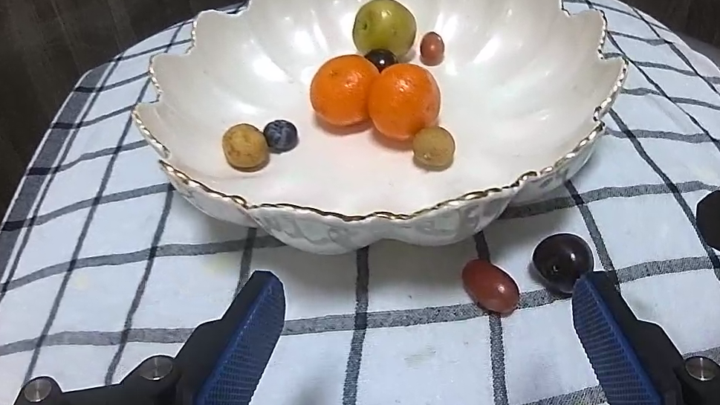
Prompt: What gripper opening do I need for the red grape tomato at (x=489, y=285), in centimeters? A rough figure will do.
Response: 2 centimeters

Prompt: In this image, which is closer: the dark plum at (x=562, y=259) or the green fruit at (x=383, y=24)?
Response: the dark plum

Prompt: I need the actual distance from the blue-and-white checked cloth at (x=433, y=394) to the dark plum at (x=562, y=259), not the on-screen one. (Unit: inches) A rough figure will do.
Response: 3 inches

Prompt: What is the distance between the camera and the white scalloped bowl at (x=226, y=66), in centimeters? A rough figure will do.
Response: 30 centimeters

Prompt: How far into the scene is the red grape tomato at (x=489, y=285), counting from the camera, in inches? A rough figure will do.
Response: 8 inches

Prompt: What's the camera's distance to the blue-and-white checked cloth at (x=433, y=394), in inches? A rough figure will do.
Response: 7 inches

